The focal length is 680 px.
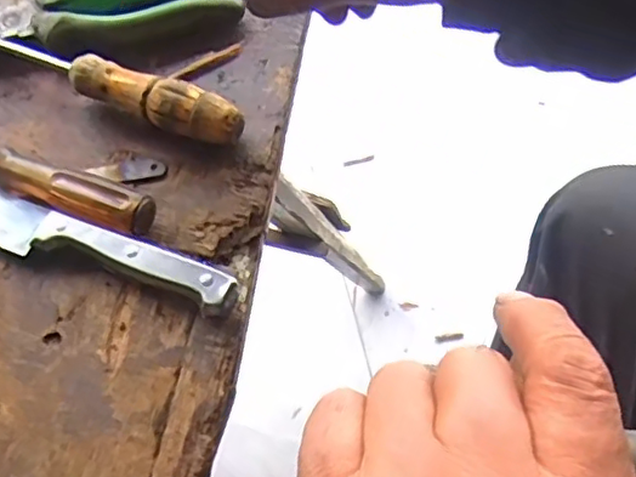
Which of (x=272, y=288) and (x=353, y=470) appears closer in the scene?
(x=353, y=470)

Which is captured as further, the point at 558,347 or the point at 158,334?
the point at 158,334

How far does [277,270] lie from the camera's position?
102.1 centimetres

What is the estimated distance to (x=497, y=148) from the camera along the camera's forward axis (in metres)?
1.063

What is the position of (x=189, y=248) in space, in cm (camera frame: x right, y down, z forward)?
(-7.3, 0.5, 38.4)

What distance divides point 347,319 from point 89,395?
67.7 centimetres

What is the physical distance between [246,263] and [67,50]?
0.577ft

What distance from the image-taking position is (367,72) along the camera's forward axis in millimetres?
1015

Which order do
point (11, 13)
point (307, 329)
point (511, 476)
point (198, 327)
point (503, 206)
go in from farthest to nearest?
point (503, 206)
point (307, 329)
point (11, 13)
point (198, 327)
point (511, 476)

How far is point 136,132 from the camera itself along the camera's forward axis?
0.413 metres

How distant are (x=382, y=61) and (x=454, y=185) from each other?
0.844ft

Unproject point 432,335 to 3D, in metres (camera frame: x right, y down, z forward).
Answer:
(0.167, 0.141, 0.992)

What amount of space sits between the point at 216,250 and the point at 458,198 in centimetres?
81.4

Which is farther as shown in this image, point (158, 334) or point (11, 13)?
point (11, 13)

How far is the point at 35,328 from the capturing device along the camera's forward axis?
1.180ft

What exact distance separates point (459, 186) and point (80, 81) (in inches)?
32.34

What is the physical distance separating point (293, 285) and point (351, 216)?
244 mm

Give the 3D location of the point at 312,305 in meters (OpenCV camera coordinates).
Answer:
(-0.008, 0.098, 1.001)

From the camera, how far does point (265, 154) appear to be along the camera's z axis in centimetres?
40.4

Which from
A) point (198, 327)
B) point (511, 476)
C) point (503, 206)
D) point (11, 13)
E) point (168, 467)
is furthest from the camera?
point (503, 206)

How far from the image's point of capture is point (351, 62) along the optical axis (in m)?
1.007

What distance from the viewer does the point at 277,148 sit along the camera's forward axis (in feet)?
1.336

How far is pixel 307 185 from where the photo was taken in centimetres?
117.5
